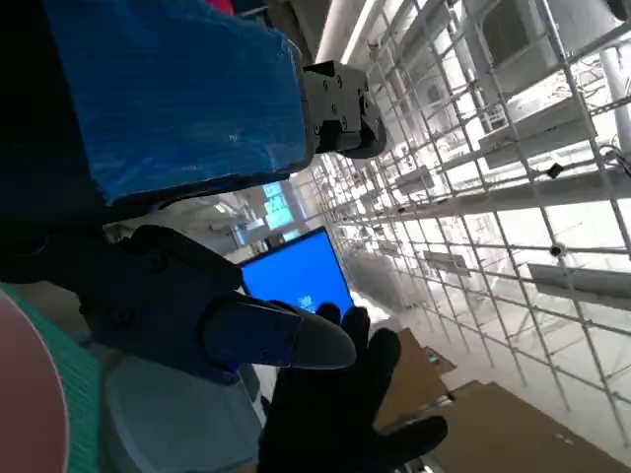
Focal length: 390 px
In this picture, how far from the camera is the point at (x=411, y=202)? Reply in plain English.
Answer: Estimated at 4.90 m.
Tell me the distance from the viewpoint to the point at (x=418, y=294). Reply in plain English.
Answer: It's about 5.59 m away.
Depth estimate for the point at (x=606, y=109), please. Reply in plain English.
Answer: Estimated at 2.21 m.
What is the Euclidean distance between the point at (x=331, y=274) and the point at (x=606, y=109)? Reply in plain English.
Answer: Straight line: 2.03 m.
Give me the depth of the point at (x=331, y=274). Reply in plain English.
Answer: 1.36 m from the camera.
